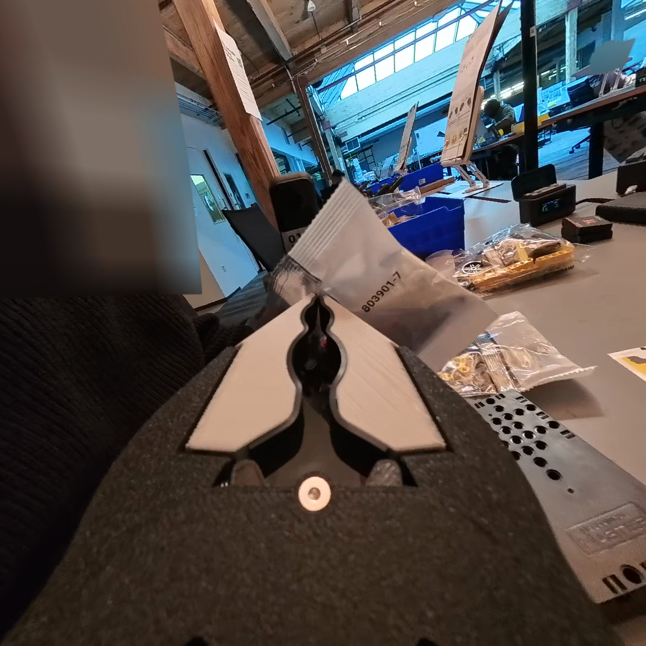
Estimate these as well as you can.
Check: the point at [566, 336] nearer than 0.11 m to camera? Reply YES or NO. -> NO
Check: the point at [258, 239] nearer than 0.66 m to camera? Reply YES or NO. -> NO
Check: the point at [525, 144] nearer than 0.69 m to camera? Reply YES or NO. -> NO
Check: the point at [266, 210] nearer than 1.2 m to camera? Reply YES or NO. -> NO
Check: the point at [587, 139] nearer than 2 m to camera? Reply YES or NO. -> NO
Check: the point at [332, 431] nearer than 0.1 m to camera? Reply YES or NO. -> YES
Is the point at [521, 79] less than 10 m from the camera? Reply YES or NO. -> YES
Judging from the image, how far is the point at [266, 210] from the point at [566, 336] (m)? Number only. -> 1.94
